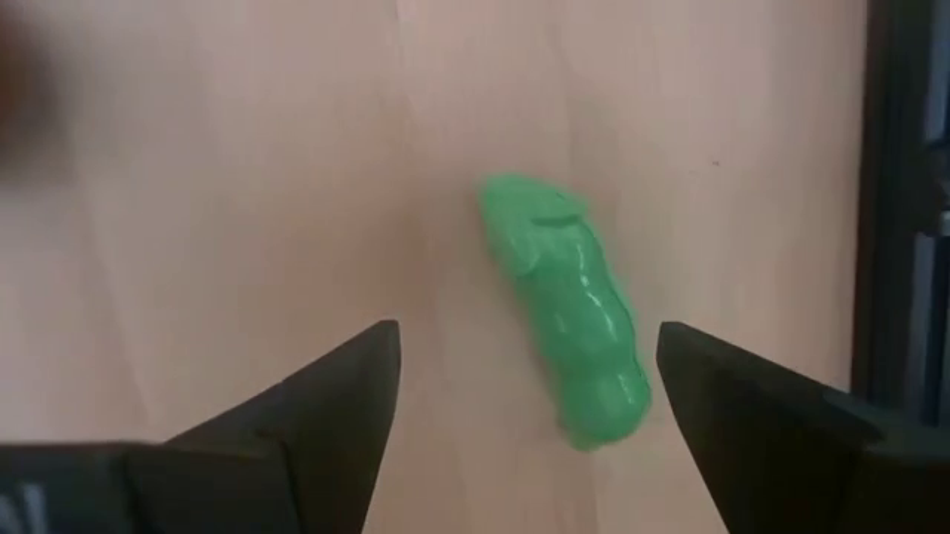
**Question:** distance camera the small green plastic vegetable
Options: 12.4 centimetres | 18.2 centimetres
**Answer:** 12.4 centimetres

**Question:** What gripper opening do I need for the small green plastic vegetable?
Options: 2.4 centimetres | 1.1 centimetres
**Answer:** 2.4 centimetres

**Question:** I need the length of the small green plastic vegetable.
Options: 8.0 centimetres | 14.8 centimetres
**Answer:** 8.0 centimetres

